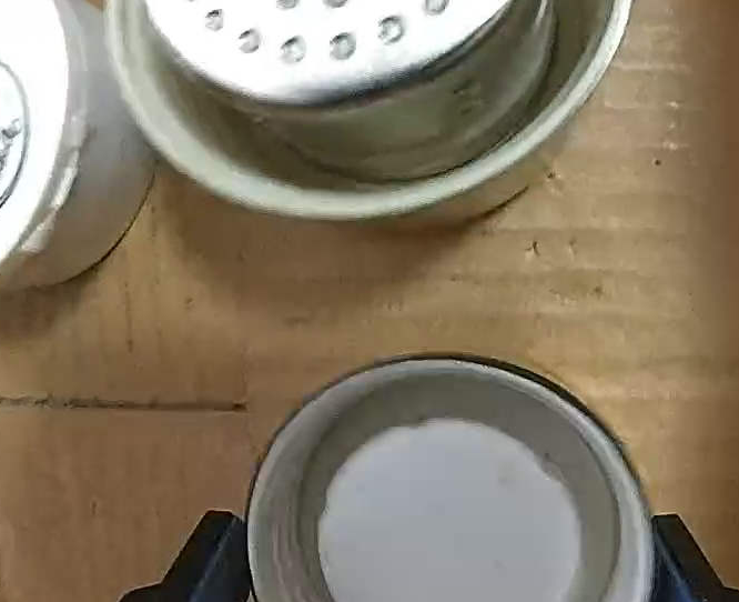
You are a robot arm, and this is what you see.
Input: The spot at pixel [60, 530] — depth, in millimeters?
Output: Roughly 147 millimeters from the viewpoint.
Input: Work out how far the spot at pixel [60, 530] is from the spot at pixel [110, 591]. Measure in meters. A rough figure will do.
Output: Best guess: 0.02 meters.
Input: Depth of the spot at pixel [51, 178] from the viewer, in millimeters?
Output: The depth is 103 millimeters.
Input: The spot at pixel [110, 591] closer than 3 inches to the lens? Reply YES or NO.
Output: NO
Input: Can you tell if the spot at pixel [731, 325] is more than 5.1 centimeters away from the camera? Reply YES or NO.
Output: YES
